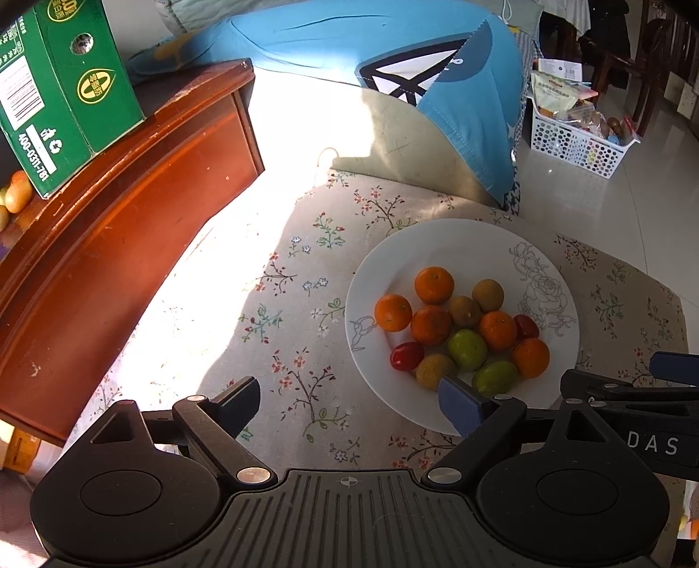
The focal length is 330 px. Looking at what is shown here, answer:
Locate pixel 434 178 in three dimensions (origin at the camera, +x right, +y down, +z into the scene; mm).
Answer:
(93, -136, 334)

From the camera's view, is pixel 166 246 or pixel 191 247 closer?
pixel 166 246

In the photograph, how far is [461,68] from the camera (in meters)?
0.220

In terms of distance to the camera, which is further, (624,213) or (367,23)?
(624,213)

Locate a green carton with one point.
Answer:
[65,88]

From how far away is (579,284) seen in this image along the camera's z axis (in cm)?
26.6

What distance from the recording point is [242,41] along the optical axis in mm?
275

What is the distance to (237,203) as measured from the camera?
0.378 m

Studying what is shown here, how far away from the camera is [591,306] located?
252 mm

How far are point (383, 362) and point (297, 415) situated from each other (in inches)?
3.03

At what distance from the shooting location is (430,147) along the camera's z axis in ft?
0.998

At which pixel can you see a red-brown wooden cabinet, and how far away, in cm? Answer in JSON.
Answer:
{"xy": [109, 244], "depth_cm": 24.8}

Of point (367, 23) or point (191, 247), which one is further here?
point (191, 247)

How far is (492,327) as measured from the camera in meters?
0.227

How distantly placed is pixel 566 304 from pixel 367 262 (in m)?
0.185

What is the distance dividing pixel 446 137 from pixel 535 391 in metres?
0.241

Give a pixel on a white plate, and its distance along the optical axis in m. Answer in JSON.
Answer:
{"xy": [445, 244], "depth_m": 0.298}

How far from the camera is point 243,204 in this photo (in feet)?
1.232

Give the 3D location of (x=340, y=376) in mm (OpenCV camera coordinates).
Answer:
(-7, 59, 251)

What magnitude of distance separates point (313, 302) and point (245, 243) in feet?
0.372
